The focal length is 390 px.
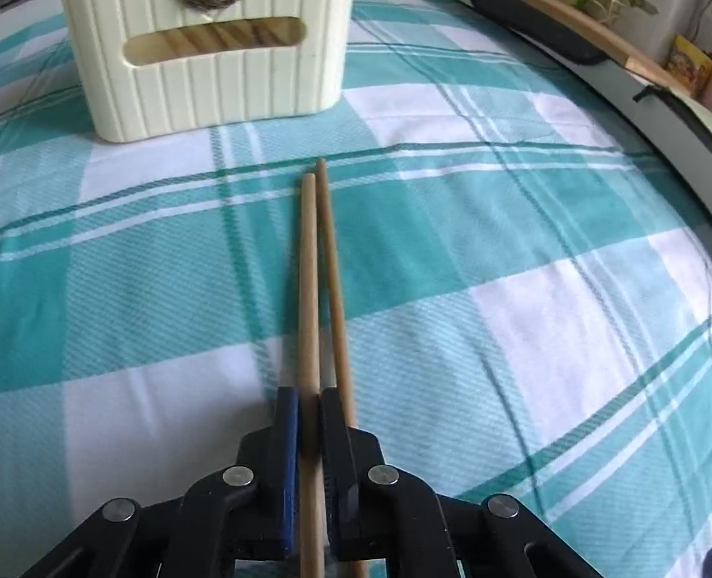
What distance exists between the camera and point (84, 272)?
0.139 meters

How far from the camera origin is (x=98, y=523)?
0.053 meters

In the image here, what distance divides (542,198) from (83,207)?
0.857ft

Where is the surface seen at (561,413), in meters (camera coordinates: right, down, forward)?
(0.087, 0.050, 0.140)

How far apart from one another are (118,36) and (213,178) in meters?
0.096

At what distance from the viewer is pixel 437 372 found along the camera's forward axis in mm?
142

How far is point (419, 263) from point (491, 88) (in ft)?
0.768

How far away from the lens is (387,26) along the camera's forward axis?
360 millimetres

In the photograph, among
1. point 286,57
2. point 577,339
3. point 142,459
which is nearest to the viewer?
point 142,459

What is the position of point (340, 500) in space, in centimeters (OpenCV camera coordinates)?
(-0.2, 4.4, 7.3)

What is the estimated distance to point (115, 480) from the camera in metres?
0.098

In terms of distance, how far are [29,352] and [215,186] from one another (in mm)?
117

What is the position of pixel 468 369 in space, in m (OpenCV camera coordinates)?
(0.044, 0.031, 0.145)

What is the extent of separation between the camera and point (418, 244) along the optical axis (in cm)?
17.6

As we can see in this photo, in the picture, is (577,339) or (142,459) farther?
(577,339)

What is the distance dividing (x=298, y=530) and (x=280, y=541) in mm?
46

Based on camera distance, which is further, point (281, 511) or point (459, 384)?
point (459, 384)

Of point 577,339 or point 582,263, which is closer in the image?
point 577,339

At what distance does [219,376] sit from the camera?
12.5cm

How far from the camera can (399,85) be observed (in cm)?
26.9

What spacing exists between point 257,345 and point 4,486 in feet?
0.382

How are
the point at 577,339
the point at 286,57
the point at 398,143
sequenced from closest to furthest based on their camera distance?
the point at 577,339, the point at 286,57, the point at 398,143

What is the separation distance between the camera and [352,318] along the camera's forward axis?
0.149 m
